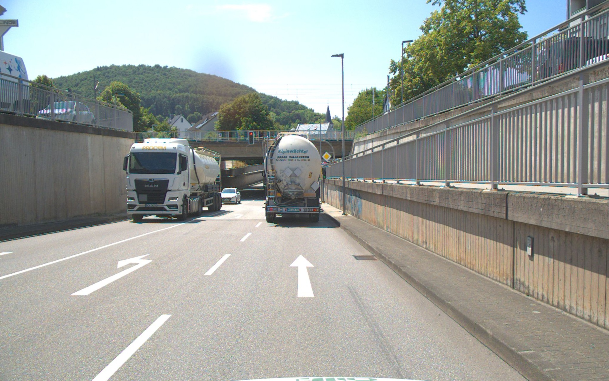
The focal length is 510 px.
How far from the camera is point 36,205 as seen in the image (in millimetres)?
18948

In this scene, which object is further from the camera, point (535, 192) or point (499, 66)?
point (499, 66)

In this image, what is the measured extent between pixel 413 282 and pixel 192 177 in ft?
64.5

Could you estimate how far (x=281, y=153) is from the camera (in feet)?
71.0

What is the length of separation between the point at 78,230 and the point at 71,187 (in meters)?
4.08

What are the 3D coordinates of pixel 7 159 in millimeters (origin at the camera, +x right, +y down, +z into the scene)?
(-10105, -895, 17120)

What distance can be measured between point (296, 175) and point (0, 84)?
11266 millimetres

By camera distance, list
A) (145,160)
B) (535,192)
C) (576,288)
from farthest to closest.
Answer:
(145,160)
(535,192)
(576,288)

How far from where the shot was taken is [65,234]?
17.1m

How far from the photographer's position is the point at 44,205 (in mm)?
19664

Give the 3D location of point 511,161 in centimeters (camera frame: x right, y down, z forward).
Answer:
(292, -36, 739)

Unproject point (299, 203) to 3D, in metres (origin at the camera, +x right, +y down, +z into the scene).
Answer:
(-0.42, 0.67, 22.10)

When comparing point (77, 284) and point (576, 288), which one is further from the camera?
point (77, 284)

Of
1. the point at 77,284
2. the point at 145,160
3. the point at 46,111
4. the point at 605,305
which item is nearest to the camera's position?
the point at 605,305

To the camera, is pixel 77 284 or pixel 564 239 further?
pixel 77 284

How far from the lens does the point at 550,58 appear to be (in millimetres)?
13344

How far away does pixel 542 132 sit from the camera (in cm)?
646

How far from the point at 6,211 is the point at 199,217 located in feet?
38.3

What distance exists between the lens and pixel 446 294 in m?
6.90

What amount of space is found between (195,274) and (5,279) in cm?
312

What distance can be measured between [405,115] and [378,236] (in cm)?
1652

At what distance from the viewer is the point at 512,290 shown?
6.98m

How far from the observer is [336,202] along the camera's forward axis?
3684cm
